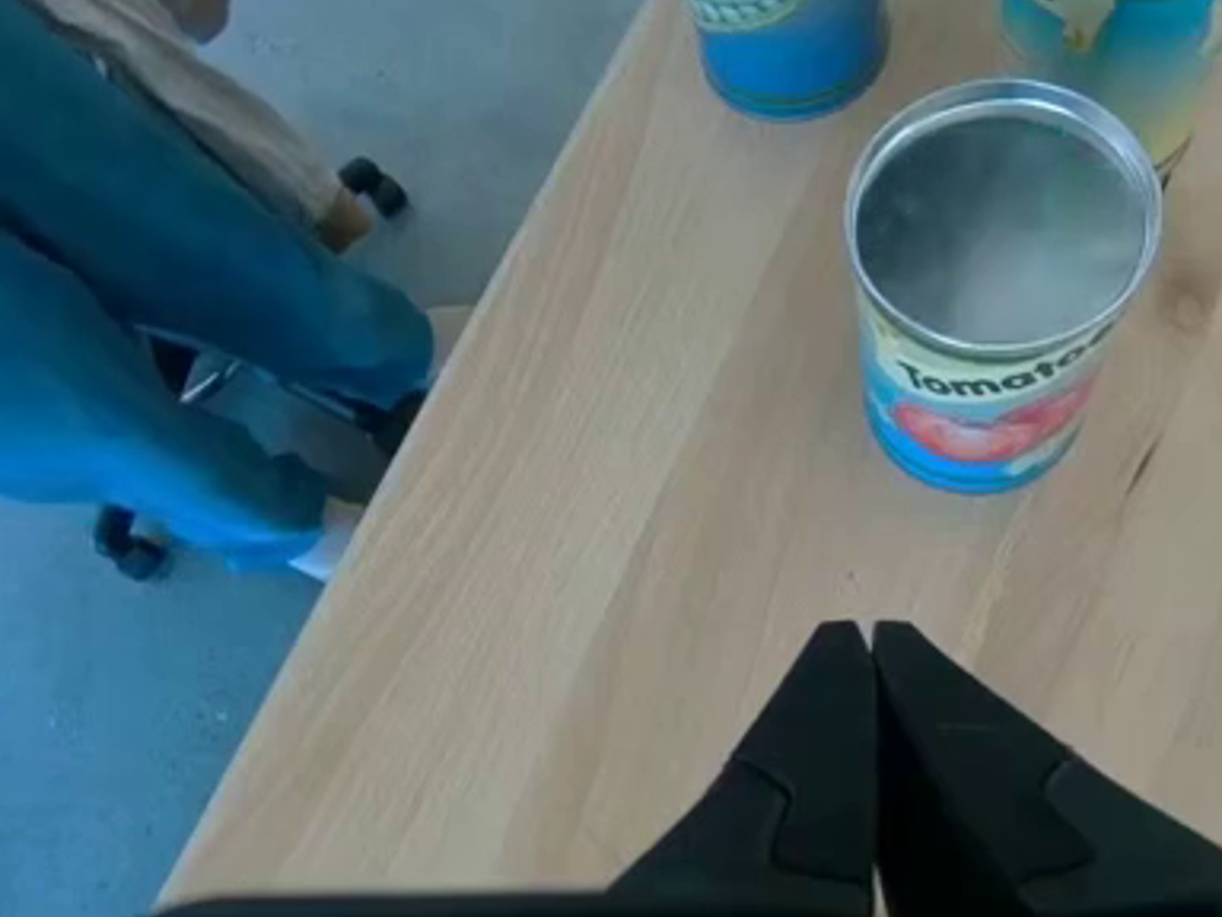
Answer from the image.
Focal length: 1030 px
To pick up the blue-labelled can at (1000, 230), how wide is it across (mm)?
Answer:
Around 59 mm, I'd say.
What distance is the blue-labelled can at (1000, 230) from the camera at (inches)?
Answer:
The blue-labelled can at (1000, 230) sits about 8.7 in away.
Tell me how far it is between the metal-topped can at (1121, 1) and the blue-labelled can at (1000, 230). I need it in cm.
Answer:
I get 7.3 cm.
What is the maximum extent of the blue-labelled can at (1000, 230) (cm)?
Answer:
It's 10.7 cm long.
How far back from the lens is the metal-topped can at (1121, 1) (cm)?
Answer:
About 24.3 cm.
